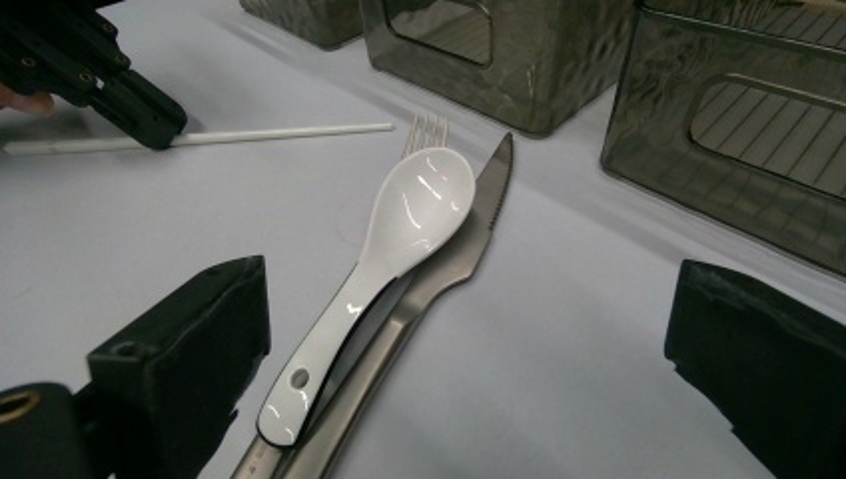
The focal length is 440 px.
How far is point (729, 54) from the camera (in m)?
0.145
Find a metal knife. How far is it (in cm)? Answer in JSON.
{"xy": [435, 276], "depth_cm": 17.8}
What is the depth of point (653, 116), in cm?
17.7
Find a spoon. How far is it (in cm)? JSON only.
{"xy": [423, 200], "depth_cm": 18.9}
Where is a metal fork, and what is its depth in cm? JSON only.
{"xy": [429, 138], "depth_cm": 24.4}
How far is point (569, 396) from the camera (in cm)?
14.1
